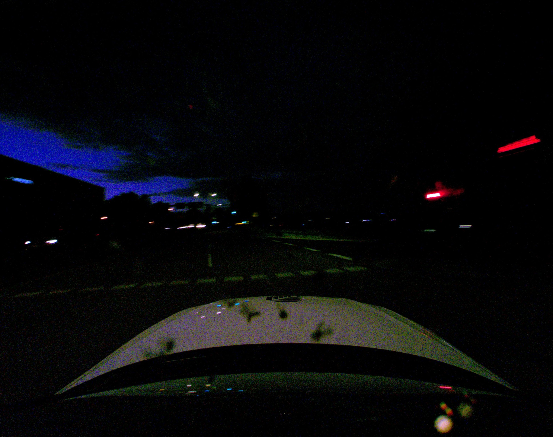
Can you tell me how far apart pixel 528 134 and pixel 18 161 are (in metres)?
68.2

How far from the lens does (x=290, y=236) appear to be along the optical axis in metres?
18.4

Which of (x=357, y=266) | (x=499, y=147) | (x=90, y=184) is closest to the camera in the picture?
(x=499, y=147)

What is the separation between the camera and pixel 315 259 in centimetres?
760

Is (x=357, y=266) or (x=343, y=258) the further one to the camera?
(x=343, y=258)

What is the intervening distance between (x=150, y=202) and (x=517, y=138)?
7961cm

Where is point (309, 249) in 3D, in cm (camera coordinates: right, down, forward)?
(149, 163, 1074)

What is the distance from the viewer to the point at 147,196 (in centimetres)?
6778

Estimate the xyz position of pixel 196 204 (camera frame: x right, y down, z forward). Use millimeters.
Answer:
(-22301, -3465, 55051)

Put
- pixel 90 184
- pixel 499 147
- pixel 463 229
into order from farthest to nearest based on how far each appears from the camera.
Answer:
pixel 90 184 > pixel 463 229 > pixel 499 147

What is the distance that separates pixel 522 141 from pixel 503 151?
0.91 feet

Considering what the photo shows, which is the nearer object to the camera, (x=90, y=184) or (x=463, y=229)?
(x=463, y=229)

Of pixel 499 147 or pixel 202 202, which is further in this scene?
pixel 202 202

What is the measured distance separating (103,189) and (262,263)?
86.4 m

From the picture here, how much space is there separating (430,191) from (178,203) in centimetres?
5659

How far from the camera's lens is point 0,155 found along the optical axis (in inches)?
1481

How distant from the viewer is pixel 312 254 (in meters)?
8.81

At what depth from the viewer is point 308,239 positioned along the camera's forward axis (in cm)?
1609

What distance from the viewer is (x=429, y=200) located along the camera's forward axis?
12.1 meters

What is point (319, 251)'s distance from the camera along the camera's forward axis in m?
9.76

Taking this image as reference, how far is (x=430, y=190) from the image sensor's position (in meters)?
12.4

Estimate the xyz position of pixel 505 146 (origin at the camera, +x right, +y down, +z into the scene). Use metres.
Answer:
(4.56, -1.41, 4.18)

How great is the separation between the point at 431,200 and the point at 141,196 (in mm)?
77385
